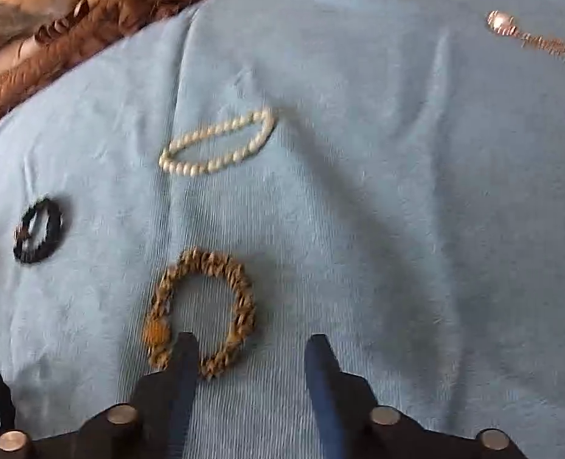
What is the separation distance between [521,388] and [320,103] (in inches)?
6.86

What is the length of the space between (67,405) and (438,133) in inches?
9.44

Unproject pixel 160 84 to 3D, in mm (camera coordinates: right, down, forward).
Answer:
(-97, -119, 277)

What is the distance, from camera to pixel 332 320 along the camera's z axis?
14.4cm

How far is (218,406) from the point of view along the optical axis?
0.462 feet

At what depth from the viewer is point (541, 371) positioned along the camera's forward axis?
0.345 ft

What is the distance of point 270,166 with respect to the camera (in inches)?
7.64

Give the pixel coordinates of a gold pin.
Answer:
(542, 42)

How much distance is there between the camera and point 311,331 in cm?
14.5

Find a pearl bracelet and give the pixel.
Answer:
(216, 143)

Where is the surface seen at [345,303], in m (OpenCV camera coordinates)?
(0.025, 0.029, 0.146)

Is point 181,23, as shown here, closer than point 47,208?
No

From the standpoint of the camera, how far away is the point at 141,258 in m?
0.194

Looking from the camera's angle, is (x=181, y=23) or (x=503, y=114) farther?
(x=181, y=23)

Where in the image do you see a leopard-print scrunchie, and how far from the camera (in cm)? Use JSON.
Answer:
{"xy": [238, 287], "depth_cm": 16.3}

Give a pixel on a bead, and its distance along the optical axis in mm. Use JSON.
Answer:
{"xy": [40, 230], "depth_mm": 243}

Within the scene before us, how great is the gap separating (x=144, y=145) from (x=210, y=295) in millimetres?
132

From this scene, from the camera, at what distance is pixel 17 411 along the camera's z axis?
16.9 cm

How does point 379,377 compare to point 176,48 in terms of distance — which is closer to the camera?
point 379,377

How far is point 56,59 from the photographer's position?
0.378 metres

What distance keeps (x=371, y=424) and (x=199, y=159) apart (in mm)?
179
